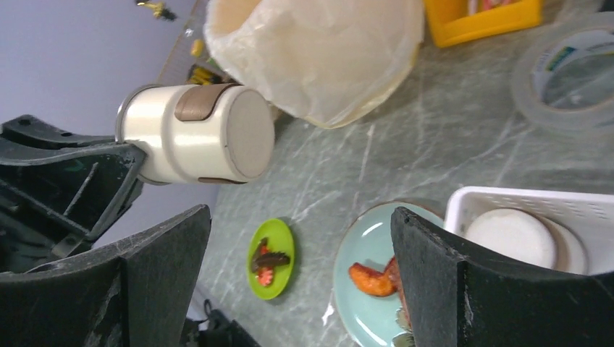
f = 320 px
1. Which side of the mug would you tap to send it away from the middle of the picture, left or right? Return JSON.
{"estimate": "right"}
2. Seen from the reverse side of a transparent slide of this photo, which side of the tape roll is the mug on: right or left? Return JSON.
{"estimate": "right"}
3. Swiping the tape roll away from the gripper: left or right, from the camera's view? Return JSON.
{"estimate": "right"}
